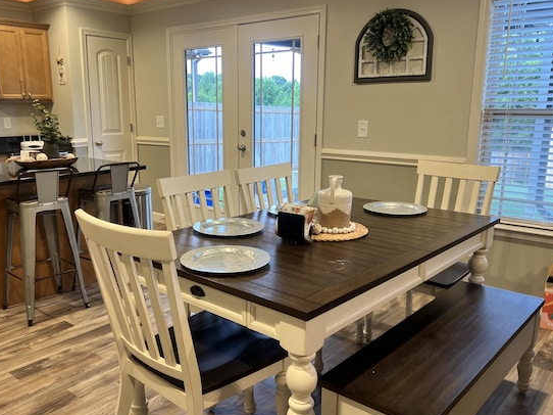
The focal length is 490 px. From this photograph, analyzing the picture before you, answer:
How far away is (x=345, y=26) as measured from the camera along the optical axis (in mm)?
3779

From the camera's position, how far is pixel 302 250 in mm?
1829

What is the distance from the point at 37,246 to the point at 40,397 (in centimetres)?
125

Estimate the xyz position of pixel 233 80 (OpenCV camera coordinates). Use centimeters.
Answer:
(-41, -120, 459)

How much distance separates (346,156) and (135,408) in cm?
254

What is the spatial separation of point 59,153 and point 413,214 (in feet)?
8.22

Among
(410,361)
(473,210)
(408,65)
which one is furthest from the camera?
(408,65)

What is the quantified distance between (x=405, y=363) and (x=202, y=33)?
3.94 meters

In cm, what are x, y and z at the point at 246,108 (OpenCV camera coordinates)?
(-28, -92, 455)

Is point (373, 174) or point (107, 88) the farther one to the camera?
point (107, 88)

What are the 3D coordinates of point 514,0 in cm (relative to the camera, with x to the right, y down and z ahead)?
(148, -128, 309)

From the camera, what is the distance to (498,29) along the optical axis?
3.18 m

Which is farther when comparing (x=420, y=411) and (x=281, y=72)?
(x=281, y=72)

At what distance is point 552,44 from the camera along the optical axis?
9.87ft

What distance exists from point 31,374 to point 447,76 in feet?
10.3

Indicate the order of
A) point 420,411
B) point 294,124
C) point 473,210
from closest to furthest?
point 420,411
point 473,210
point 294,124

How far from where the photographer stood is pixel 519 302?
2266 mm

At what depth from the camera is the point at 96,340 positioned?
2760 mm

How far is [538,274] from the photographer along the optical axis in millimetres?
3240

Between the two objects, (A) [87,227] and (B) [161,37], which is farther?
(B) [161,37]

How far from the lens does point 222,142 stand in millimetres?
4820

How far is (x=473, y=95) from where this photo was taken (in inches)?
130

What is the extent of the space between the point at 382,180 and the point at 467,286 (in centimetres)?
147
